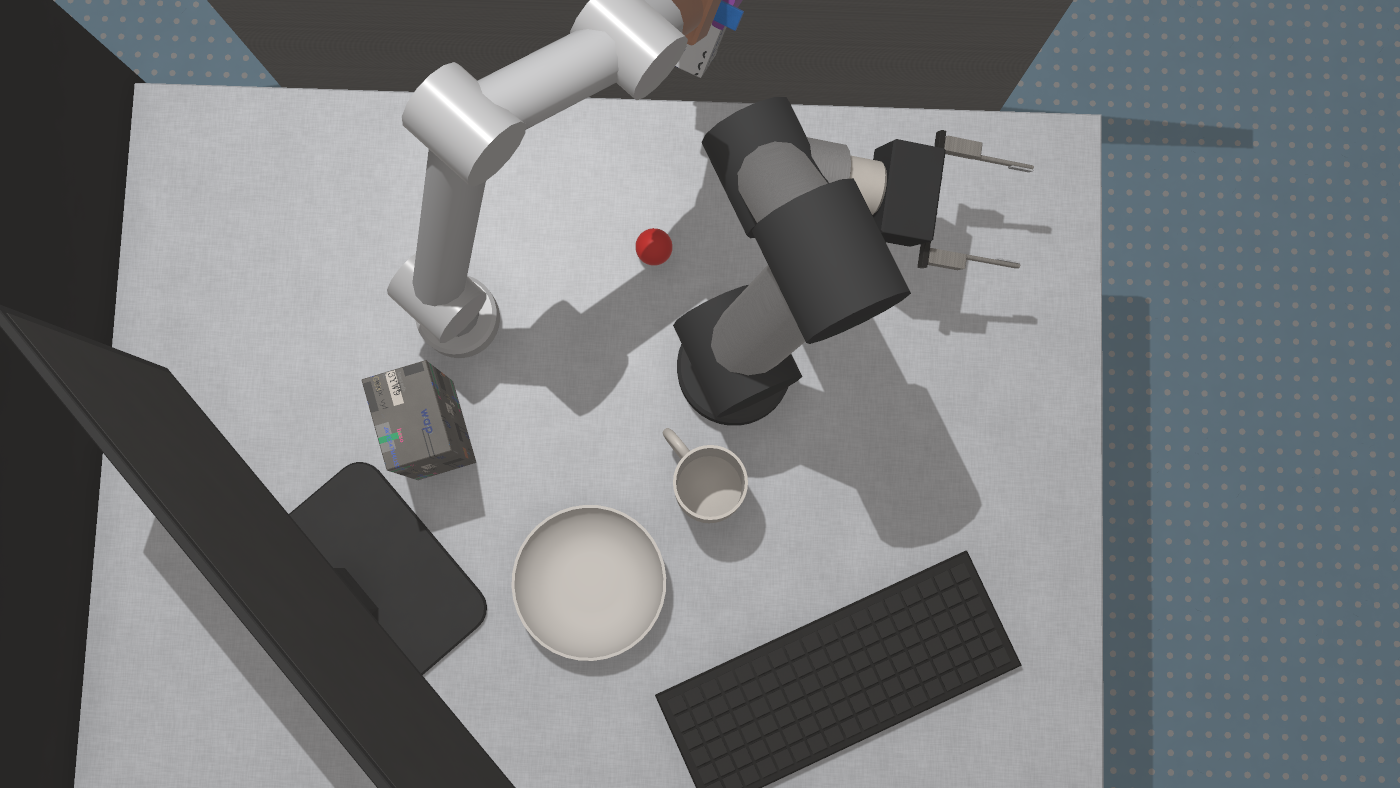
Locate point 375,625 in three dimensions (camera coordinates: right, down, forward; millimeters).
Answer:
(-310, 221, 1329)

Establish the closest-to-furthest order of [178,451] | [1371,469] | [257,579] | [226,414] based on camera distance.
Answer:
[257,579], [178,451], [226,414], [1371,469]

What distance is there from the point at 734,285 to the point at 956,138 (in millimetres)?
290

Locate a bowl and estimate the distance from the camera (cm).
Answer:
(588, 582), 145.9 cm

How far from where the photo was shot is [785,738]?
143.0 cm

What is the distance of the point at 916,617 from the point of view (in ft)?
4.733

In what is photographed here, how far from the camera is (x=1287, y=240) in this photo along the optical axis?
2130mm

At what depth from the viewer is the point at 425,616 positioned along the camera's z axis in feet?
4.750

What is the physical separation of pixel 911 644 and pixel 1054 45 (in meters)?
1.133

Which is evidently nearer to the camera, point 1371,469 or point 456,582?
point 456,582

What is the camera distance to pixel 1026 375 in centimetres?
149.2

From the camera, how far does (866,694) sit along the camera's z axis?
143.6 centimetres

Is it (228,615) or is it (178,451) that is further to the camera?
(228,615)

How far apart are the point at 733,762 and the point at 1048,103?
121.2 centimetres

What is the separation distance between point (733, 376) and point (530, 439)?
0.904 feet

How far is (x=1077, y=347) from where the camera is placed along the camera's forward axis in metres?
1.496

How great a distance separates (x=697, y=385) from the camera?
1454 millimetres

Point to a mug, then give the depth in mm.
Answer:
(707, 480), 1472 mm

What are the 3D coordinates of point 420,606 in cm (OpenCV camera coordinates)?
(-29.1, 22.1, 144.9)
